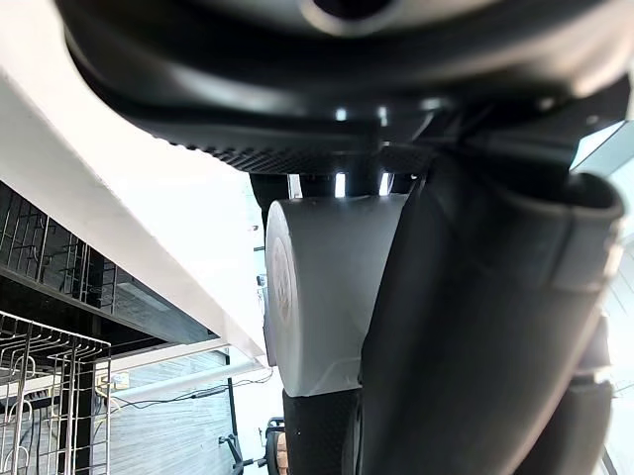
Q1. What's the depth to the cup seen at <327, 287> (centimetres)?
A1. 8.3 cm

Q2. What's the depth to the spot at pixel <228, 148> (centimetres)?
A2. 6.4 cm

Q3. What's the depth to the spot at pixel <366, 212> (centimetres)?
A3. 9.0 cm

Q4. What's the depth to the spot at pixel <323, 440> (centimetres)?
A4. 9.9 cm

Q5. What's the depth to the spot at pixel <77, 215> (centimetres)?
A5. 17.1 cm

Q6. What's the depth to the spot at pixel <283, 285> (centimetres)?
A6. 9.4 cm

